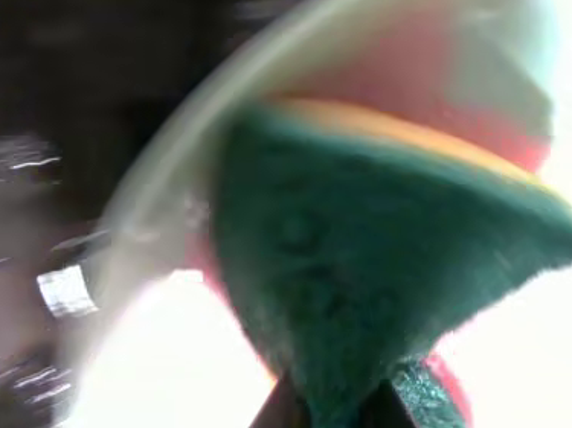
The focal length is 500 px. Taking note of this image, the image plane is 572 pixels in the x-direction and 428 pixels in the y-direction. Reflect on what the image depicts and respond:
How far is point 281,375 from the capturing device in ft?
0.28

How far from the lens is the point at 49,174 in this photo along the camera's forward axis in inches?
3.28

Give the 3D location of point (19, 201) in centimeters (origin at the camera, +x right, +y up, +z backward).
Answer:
(-4.3, 0.2, -8.5)

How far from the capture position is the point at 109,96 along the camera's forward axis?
3.15 inches

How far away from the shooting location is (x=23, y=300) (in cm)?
9.3

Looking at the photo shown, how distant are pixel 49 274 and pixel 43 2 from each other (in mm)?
45

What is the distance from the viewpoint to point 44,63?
0.261ft

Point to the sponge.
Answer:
(362, 245)

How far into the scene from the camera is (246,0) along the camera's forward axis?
0.239 feet

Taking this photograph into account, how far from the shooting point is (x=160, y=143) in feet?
0.27

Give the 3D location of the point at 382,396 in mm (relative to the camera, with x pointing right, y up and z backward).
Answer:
(15, -29, -76)

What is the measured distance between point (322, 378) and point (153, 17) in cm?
6.2

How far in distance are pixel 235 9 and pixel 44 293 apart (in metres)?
0.06

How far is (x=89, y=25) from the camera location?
0.08 meters

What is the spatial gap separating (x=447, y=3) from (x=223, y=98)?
0.126 ft

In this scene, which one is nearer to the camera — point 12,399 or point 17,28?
point 17,28
